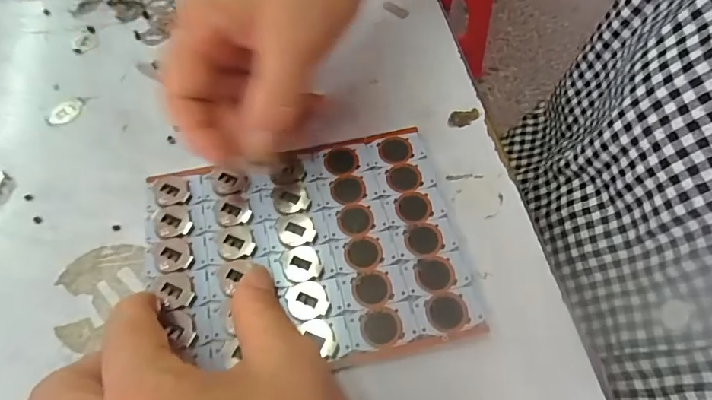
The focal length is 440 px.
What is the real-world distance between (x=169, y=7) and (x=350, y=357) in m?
0.260

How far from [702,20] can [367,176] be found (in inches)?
6.21

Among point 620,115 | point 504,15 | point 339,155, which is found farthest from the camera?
point 504,15

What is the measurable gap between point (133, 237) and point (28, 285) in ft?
0.166

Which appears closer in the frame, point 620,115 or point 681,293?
point 681,293

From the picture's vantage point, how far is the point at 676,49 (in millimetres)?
185

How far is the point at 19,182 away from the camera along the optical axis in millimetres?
238

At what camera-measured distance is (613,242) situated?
0.220 metres

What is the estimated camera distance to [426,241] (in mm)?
217

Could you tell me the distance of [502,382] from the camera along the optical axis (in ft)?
0.622

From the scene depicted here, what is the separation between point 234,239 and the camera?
216 millimetres

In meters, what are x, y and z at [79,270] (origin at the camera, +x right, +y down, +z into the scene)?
(-0.134, 0.034, 0.215)

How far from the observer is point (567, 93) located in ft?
0.932

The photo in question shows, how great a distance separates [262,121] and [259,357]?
0.330 ft

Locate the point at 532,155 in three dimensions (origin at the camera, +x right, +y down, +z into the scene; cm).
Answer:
(12.6, -3.2, 31.6)

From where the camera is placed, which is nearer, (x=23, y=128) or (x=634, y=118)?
(x=634, y=118)

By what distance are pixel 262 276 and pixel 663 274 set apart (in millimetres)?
176

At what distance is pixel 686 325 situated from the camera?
18.0cm

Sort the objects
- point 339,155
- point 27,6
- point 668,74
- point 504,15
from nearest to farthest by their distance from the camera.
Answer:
point 668,74 < point 339,155 < point 27,6 < point 504,15

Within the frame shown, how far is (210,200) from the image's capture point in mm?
231

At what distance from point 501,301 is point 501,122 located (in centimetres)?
109.2

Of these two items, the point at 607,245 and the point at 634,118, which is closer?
the point at 634,118

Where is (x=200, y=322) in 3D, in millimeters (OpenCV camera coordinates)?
(-70, 56, 200)
